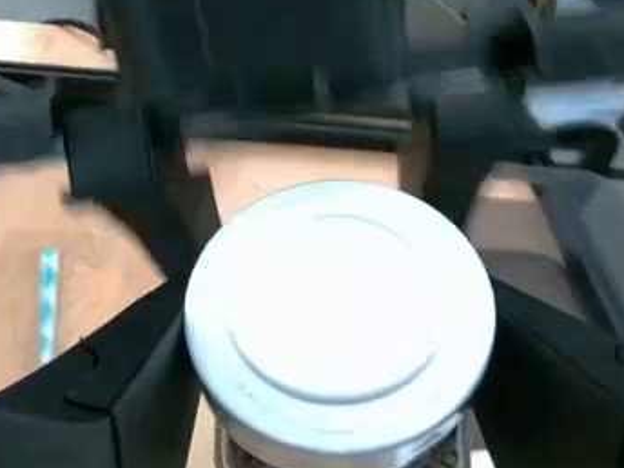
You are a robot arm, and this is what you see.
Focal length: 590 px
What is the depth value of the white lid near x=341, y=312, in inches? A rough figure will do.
Around 3 inches.
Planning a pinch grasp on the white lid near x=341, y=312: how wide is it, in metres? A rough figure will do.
Around 0.04 metres.
